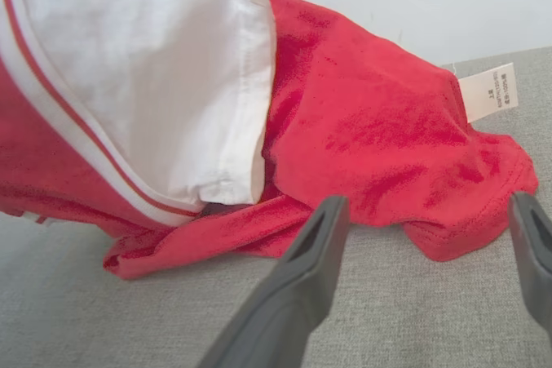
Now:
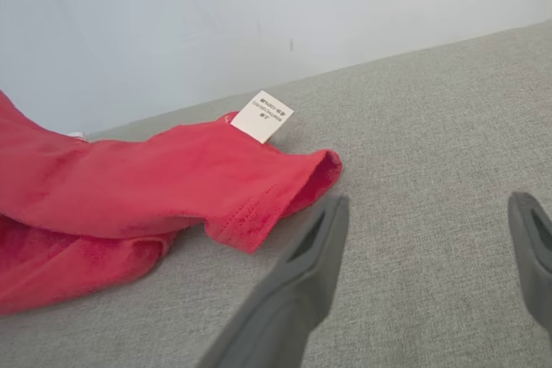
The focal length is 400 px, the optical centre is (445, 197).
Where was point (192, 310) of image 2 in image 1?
[336, 299]
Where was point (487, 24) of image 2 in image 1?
out of view
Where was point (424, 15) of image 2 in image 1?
[539, 13]
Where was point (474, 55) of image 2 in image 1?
out of view
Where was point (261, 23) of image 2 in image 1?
[376, 13]
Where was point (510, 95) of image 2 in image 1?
out of view
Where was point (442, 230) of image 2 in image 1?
out of view
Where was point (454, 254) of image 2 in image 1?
out of view
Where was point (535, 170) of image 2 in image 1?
out of view
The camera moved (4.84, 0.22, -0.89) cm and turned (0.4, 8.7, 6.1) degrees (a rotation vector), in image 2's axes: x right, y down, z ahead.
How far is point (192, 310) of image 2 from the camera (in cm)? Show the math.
Match in image 1: (336, 299)
Lens distortion: too large to triangulate
Estimated depth ≈ 19.2 cm
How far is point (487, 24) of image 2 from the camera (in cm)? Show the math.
Match in image 1: out of view, so can't triangulate
Estimated depth ≈ 58.6 cm
